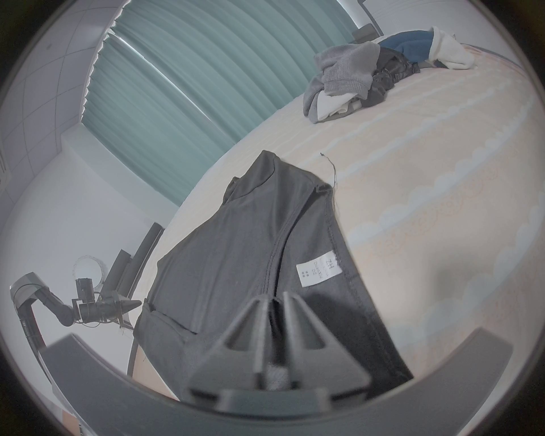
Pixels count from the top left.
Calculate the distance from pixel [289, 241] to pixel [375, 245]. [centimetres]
Just about 8.0 centimetres.
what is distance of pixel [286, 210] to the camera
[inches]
Its depth is about 6.9 inches.
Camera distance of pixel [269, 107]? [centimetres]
121.7 centimetres, roughly.
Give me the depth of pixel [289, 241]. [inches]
I'd estimate 5.9 inches.
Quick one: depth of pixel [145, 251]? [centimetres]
I'd estimate 169.9 centimetres.
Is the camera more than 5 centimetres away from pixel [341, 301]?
Yes.
